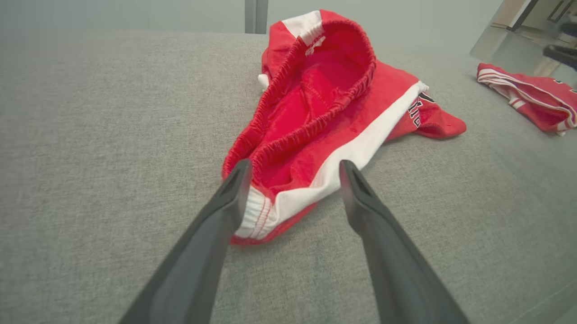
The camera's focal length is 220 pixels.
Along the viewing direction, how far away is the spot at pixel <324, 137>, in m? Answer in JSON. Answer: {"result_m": 0.158}
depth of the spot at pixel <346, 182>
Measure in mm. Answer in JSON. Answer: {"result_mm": 91}
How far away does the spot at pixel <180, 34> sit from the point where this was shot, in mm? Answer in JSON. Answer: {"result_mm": 330}
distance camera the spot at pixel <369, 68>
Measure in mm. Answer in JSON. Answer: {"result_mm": 156}
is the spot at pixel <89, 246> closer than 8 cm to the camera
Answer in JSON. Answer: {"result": false}
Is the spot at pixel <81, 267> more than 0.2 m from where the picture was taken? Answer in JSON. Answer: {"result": false}
